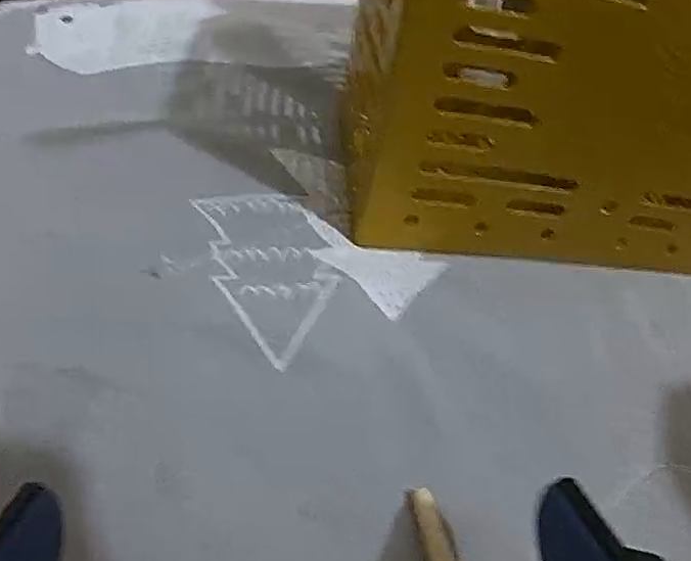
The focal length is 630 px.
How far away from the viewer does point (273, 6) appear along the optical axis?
28.2 cm

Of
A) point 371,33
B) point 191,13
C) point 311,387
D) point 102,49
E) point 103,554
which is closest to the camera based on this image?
point 103,554

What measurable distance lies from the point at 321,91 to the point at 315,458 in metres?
0.152

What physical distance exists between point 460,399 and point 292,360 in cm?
4.4

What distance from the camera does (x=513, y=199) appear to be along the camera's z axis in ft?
0.599

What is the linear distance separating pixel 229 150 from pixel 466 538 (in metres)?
0.144

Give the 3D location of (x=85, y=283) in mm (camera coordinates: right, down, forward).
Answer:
(-71, 0, 164)

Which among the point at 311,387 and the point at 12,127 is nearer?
the point at 311,387

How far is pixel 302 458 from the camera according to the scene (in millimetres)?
142

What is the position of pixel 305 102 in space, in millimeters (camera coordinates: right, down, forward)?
(-15, -68, 234)

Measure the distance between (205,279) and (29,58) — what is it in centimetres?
14.9

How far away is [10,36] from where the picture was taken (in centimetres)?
24.5

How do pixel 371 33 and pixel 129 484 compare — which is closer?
pixel 129 484

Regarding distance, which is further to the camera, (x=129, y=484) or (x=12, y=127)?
(x=12, y=127)

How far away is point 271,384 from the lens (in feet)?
0.503

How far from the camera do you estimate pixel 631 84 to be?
0.153 meters

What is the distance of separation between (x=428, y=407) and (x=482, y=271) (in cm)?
5.4

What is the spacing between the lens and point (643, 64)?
14.8cm

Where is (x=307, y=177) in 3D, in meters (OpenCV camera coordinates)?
(-0.012, -0.034, 0.206)

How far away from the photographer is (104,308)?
0.160m

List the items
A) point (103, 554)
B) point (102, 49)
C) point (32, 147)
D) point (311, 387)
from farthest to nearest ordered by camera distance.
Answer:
1. point (102, 49)
2. point (32, 147)
3. point (311, 387)
4. point (103, 554)

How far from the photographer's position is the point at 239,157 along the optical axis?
0.680ft

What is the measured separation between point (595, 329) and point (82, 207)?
0.530ft
